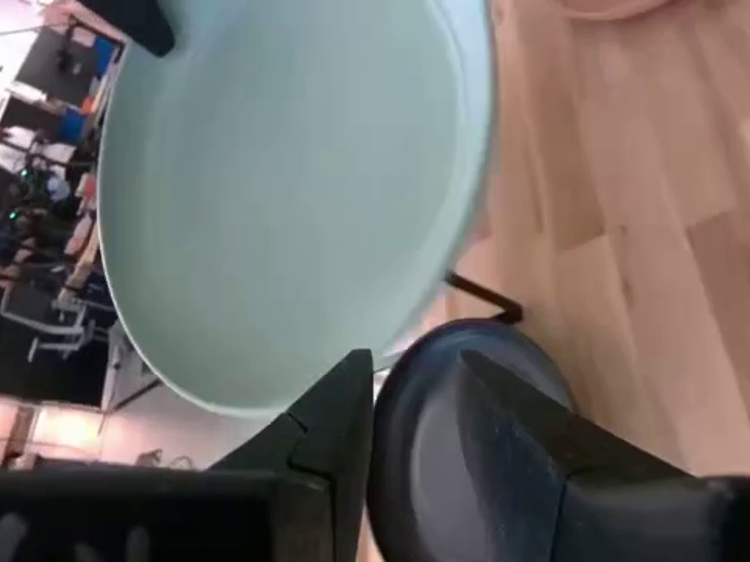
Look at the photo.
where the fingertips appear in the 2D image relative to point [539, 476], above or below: above
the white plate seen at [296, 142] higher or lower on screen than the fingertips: higher
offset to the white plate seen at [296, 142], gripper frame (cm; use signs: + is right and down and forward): [-4, -4, +12]
